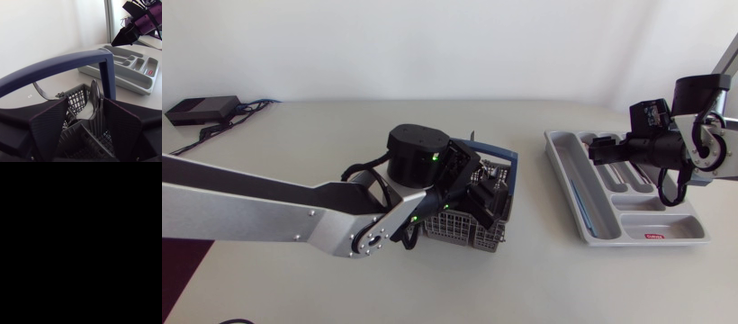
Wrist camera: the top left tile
- Estimate how far from the lens the surface at 65,50 is.
- Maybe 796mm.
- Estimate how far from the lens the surface at 18,100 is.
- Maybe 377mm.
- Estimate how far from the lens the surface at 49,110 is.
- Maybe 65mm.
- Estimate how far from the lens the organizer at pixel 125,72 is.
- Maybe 382mm.
